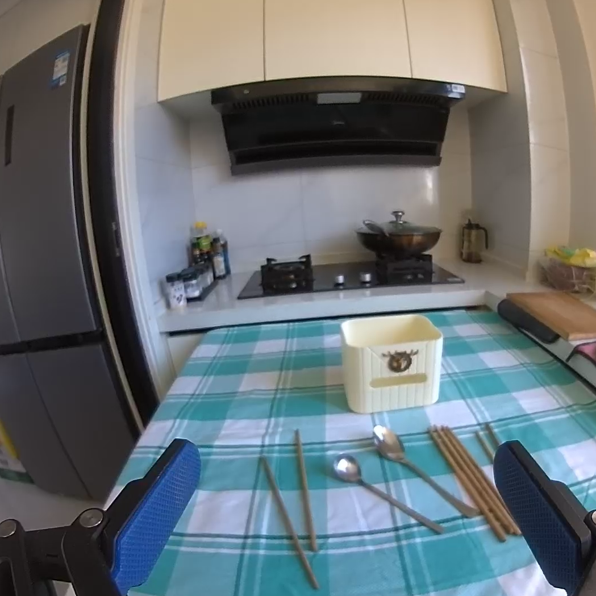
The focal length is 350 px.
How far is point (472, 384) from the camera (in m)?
0.647
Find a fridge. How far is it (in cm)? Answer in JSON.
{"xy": [52, 373], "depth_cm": 91.8}
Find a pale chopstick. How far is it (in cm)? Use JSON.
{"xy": [276, 494], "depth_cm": 42.3}
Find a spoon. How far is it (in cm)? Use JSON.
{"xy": [387, 442], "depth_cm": 48.2}
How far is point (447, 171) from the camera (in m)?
1.414
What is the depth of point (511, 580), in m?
0.269
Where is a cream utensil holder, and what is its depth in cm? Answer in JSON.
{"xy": [390, 355], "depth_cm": 54.1}
